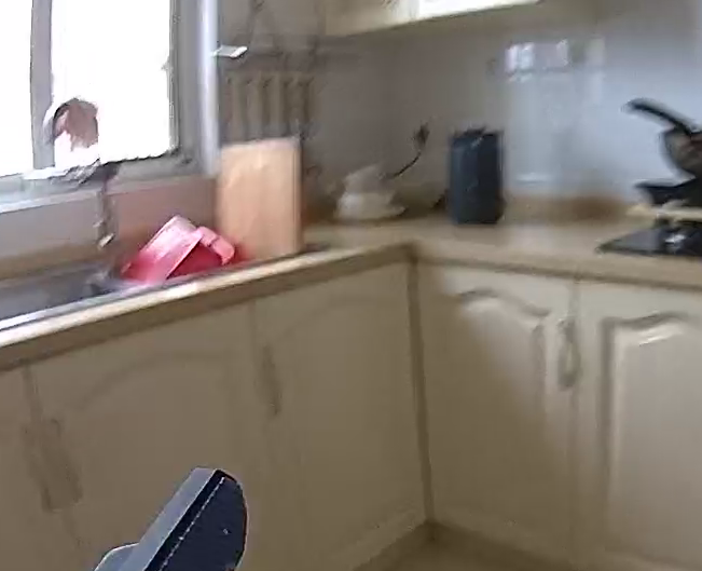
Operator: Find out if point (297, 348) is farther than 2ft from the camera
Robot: Yes
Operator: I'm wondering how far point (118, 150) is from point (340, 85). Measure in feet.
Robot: 2.4ft
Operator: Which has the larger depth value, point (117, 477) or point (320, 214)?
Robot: Point (320, 214)
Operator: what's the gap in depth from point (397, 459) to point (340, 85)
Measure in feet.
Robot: 1.6ft
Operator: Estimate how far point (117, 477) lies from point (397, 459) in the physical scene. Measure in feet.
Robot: 2.3ft
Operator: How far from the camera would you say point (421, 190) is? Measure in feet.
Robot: 6.8ft
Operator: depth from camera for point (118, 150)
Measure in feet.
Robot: 5.8ft
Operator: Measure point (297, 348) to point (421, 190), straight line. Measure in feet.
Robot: 2.8ft
